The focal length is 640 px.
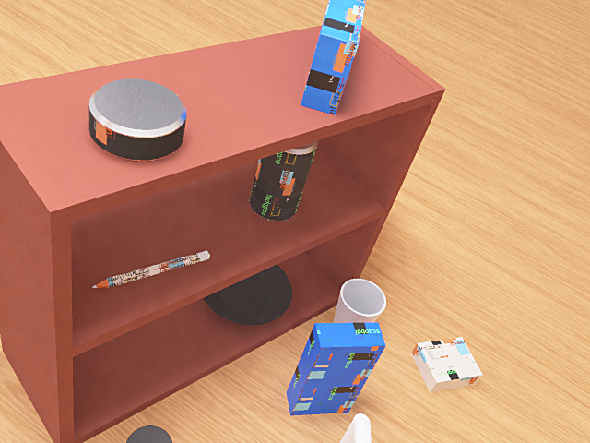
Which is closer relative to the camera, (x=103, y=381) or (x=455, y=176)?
(x=103, y=381)

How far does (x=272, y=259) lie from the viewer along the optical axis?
80.0cm

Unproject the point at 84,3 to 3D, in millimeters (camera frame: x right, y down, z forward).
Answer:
(-511, -528, 1555)

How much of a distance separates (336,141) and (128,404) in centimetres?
46.6

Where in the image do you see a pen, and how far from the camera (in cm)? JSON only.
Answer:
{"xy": [153, 269], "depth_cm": 73.0}

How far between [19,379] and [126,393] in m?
0.14

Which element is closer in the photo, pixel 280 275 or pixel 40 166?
pixel 40 166

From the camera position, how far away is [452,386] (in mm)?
982

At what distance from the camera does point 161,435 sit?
0.80 m

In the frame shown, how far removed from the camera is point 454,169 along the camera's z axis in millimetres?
1414

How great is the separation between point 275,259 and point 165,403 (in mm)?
254

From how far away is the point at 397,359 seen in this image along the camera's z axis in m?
1.00

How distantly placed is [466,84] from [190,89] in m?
1.21

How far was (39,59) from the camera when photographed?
1.35m

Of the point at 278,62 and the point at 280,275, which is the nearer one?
the point at 278,62

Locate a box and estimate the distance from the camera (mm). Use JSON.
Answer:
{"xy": [334, 54], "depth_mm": 646}

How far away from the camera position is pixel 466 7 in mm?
2085

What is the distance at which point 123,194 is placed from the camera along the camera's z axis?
0.54 m

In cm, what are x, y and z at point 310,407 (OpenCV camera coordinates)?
(2.1, 25.6, 88.5)
